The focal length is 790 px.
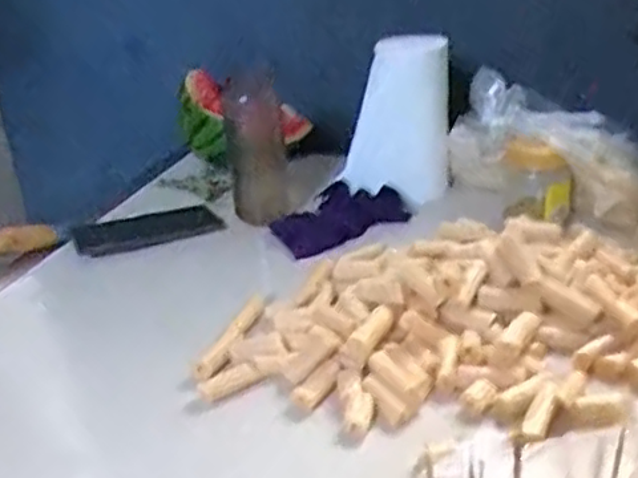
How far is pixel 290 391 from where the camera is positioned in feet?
2.21

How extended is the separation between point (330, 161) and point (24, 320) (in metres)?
0.53

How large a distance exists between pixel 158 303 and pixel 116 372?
0.357 feet

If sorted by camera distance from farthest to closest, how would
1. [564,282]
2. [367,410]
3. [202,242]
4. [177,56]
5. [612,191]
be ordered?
[177,56]
[202,242]
[612,191]
[564,282]
[367,410]

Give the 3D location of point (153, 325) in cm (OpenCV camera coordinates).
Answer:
(-21.7, 11.4, 103.3)

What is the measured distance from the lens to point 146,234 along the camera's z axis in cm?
98.3

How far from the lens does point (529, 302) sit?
0.71m

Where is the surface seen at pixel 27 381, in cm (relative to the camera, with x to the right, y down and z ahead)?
(-35.4, 17.3, 95.2)

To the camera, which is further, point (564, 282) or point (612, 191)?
point (612, 191)

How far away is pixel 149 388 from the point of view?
1064 mm

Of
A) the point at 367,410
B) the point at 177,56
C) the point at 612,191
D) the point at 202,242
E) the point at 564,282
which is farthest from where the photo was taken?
the point at 177,56

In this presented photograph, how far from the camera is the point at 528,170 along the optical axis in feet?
2.94

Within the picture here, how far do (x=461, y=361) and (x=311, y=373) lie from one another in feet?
0.42

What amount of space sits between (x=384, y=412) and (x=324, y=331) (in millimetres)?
105

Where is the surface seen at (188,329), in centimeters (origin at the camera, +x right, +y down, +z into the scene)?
(-17.4, 12.1, 104.8)

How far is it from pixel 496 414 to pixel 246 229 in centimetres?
45.2

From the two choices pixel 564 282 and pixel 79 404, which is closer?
pixel 564 282

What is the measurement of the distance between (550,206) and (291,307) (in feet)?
1.10

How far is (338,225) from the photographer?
1.01m

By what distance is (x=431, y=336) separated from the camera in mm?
704

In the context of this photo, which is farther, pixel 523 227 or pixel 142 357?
pixel 142 357

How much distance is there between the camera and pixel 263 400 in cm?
69.0

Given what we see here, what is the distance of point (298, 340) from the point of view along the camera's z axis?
2.376 feet
